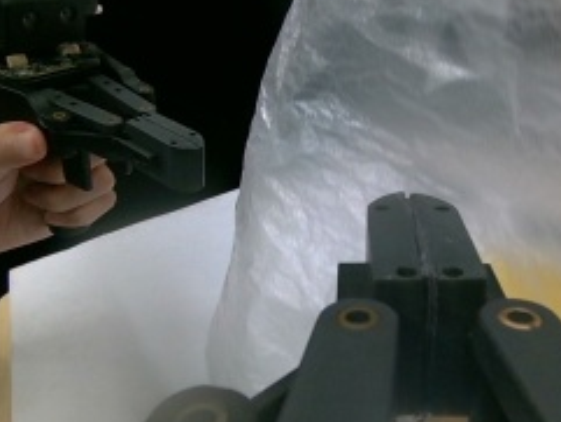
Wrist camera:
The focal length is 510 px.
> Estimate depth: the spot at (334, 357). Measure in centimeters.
Relative to the camera, the spot at (334, 357) sits at a depth of 6.4 centimetres.
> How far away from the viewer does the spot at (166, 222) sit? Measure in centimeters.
The distance between the lens and the spot at (166, 222) is 58.1 centimetres.
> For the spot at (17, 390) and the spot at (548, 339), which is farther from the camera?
Between the spot at (17, 390) and the spot at (548, 339), the greater distance from the camera belongs to the spot at (17, 390).
